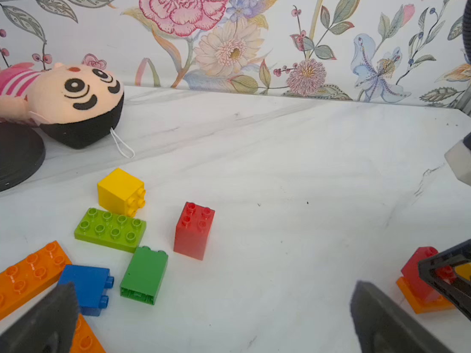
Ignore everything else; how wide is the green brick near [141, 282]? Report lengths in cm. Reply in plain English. Roughly 3.2 centimeters.
